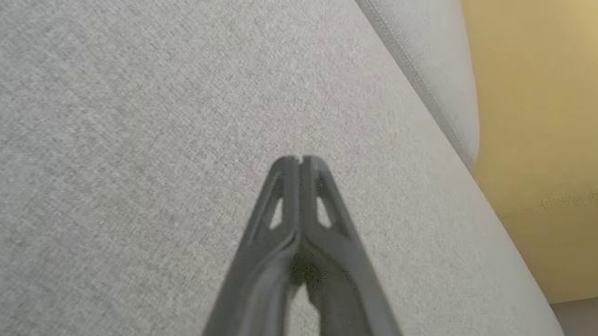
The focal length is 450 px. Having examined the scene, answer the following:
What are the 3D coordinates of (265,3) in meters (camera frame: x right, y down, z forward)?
(-0.020, -0.098, 0.261)

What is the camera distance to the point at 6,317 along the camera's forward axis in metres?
0.122

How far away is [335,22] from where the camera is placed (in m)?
0.340

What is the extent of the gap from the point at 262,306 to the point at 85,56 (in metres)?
0.128

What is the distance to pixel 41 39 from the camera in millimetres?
145

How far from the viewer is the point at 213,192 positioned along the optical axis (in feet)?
0.608

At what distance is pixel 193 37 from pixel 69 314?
0.408 feet

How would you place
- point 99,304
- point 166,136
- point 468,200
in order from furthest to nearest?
point 468,200, point 166,136, point 99,304

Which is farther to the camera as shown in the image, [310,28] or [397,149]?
[397,149]

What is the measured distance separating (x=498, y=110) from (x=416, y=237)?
715 millimetres

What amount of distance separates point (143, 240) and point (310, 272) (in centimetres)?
9.7

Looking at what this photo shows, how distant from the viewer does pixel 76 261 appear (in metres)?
0.139

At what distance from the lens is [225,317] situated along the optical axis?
0.067 m

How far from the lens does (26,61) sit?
0.140m

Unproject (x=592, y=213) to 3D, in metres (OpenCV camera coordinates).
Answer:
(0.472, 0.073, 0.721)

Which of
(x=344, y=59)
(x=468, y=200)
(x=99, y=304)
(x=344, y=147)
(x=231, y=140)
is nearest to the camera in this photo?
(x=99, y=304)

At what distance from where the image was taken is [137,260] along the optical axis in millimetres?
153

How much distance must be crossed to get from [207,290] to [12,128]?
0.087 metres

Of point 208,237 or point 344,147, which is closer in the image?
point 208,237

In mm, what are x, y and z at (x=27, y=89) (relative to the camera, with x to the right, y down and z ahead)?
(-86, -25, 138)

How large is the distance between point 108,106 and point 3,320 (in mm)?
74

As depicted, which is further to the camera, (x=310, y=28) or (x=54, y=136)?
(x=310, y=28)

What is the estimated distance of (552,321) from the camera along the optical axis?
0.628 metres
